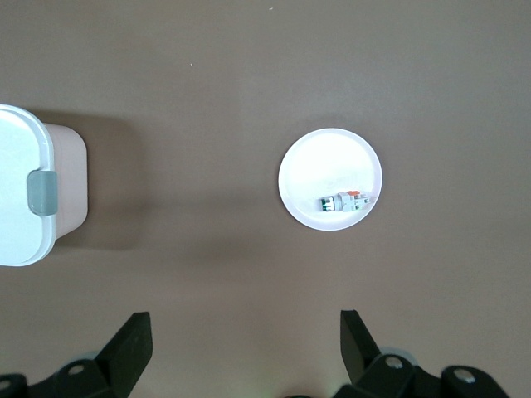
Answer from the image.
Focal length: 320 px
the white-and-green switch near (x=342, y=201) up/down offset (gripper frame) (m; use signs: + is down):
-0.010
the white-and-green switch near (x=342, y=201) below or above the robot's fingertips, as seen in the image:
above
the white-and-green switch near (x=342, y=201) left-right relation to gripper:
right
